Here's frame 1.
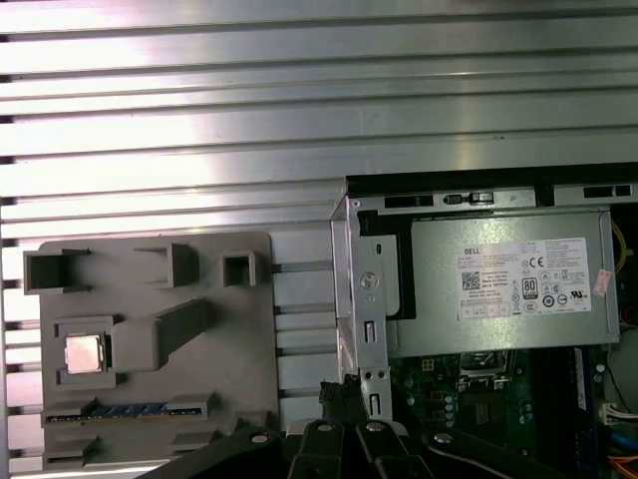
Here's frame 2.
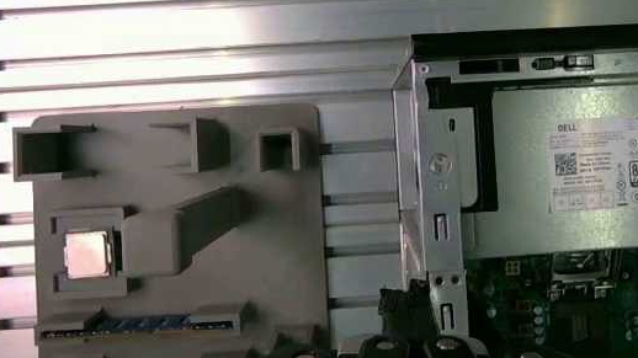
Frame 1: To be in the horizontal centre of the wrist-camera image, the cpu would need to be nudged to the right.
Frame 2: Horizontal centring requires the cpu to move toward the right.
